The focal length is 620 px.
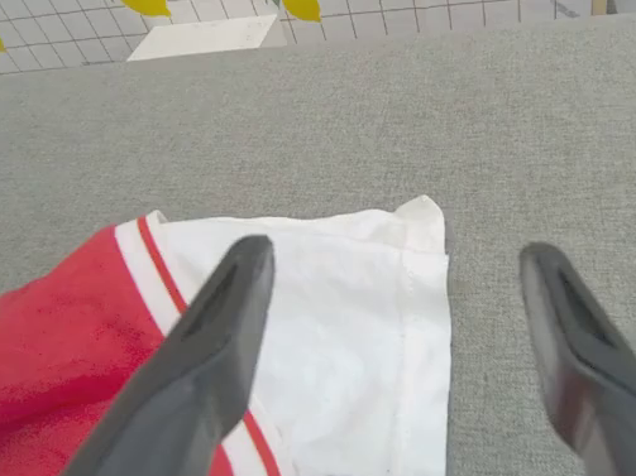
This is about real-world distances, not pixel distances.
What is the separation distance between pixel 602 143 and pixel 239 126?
190 millimetres

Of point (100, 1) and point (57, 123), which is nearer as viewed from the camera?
point (57, 123)

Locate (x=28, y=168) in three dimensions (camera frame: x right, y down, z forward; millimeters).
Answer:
(-164, -40, 371)

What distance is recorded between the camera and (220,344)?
0.09 m

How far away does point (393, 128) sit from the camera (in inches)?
12.36

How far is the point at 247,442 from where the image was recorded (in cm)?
19.9

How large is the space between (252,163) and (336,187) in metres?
0.05

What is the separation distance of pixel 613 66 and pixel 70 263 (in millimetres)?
276

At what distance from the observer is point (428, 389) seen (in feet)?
0.67

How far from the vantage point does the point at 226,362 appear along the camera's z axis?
0.287ft

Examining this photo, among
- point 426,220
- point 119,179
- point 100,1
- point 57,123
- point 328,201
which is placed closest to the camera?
point 426,220

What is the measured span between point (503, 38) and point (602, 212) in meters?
0.17

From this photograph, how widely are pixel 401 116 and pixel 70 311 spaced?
0.18 metres

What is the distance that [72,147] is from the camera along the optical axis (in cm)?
37.7

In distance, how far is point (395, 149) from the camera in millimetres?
301

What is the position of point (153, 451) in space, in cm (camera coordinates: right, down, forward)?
(-1.8, 2.4, 7.3)

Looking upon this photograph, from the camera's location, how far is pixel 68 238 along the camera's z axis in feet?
1.03

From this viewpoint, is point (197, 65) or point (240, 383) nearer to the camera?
point (240, 383)

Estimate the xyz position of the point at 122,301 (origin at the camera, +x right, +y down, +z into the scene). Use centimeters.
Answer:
(-7.0, 2.3, 23.5)

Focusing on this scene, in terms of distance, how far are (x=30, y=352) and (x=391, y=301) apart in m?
0.13

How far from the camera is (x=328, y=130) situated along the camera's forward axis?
1.070 ft

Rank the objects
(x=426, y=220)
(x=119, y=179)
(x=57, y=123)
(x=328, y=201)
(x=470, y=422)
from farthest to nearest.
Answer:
(x=57, y=123) > (x=119, y=179) > (x=328, y=201) > (x=426, y=220) > (x=470, y=422)

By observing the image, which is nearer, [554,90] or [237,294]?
[237,294]
